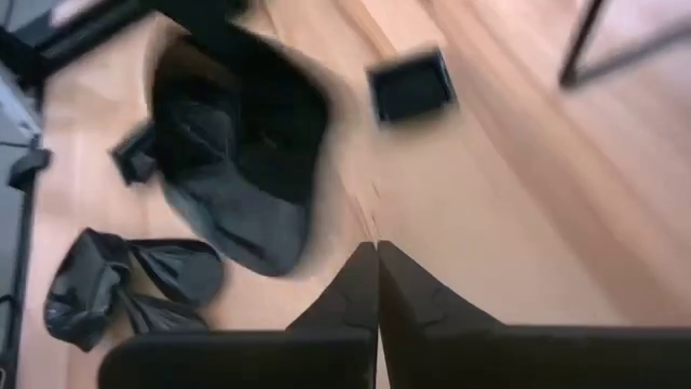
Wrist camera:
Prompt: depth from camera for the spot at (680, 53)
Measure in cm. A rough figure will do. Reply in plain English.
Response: The camera is separated from the spot at (680, 53) by 24 cm.

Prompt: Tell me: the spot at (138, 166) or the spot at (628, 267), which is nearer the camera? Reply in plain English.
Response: For the spot at (138, 166) versus the spot at (628, 267), closer to the camera is the spot at (628, 267).

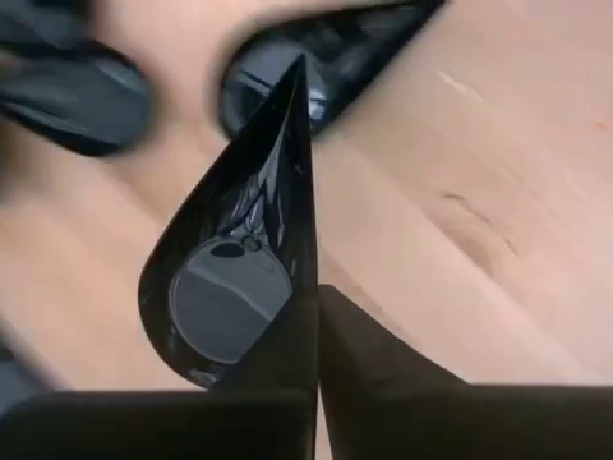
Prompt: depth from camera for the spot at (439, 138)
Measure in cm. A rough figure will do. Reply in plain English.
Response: The camera is separated from the spot at (439, 138) by 16 cm.

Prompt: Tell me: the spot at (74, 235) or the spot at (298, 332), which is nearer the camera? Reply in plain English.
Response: For the spot at (74, 235) versus the spot at (298, 332), closer to the camera is the spot at (298, 332).

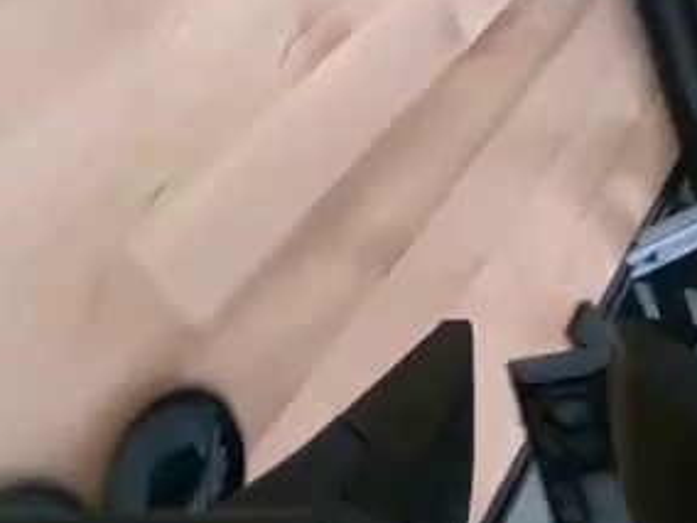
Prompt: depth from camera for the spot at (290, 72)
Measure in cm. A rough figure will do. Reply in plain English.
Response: The camera is separated from the spot at (290, 72) by 31 cm.

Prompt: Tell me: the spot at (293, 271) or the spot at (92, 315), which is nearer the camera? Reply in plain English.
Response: For the spot at (293, 271) versus the spot at (92, 315), closer to the camera is the spot at (92, 315).

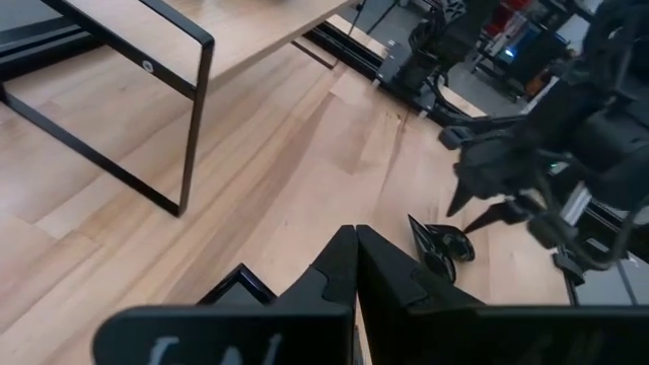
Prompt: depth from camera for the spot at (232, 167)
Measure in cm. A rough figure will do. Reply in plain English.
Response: The camera is separated from the spot at (232, 167) by 36 cm.

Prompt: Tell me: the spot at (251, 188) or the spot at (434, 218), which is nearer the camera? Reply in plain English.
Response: For the spot at (251, 188) versus the spot at (434, 218), closer to the camera is the spot at (251, 188).

